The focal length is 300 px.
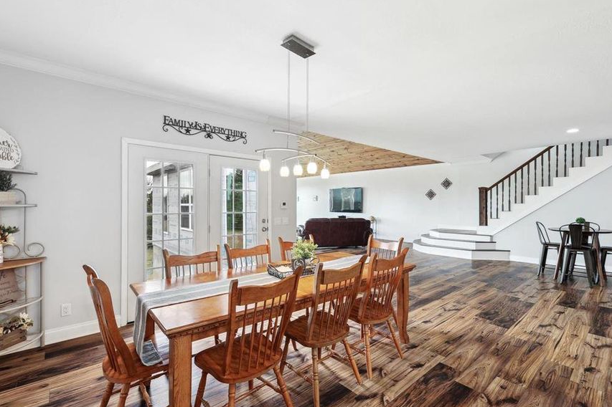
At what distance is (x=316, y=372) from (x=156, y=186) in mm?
2744

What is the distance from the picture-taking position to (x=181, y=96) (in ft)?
11.9

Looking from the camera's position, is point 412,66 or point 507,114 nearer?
point 412,66

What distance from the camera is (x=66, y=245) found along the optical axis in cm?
301

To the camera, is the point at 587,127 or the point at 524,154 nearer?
the point at 587,127

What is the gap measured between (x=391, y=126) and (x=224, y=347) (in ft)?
13.4

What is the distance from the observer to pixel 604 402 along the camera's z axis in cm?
205

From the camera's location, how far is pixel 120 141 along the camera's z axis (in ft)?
10.9

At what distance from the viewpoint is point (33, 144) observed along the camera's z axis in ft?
9.42

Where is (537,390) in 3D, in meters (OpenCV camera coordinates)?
(1.71, 1.38, 2.19)

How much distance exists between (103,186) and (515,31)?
3.99 metres

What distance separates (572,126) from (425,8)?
4.30 m

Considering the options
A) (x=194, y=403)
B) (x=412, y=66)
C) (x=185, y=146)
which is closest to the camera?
(x=194, y=403)

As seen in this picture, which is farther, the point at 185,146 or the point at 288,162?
the point at 288,162

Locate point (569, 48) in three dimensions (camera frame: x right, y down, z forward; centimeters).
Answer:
(217, -128, 243)

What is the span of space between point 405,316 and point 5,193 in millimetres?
3760

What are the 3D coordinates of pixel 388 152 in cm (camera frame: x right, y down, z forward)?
(230, -143, 830)

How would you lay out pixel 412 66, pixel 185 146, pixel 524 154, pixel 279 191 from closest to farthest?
pixel 412 66 → pixel 185 146 → pixel 279 191 → pixel 524 154

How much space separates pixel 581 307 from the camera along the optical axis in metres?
3.87

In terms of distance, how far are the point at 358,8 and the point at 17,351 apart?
4014 mm

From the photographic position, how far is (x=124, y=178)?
3.33 metres

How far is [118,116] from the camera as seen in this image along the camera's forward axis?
3.31m

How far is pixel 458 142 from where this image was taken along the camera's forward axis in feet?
19.4
